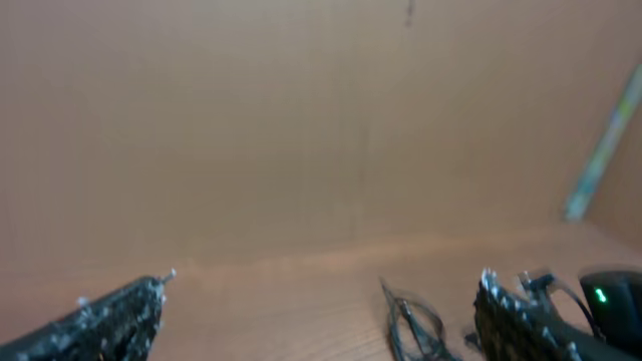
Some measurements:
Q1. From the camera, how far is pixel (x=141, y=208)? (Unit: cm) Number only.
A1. 64.5

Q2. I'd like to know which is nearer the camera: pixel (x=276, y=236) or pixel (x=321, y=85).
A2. pixel (x=321, y=85)

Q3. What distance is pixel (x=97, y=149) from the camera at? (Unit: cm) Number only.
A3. 57.9

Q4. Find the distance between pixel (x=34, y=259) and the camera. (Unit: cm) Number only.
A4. 63.2

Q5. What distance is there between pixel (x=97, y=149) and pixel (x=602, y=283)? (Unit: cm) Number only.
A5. 76.4

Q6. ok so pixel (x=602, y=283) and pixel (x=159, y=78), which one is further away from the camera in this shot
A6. pixel (x=159, y=78)

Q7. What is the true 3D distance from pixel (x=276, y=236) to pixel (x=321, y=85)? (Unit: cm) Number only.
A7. 35.2

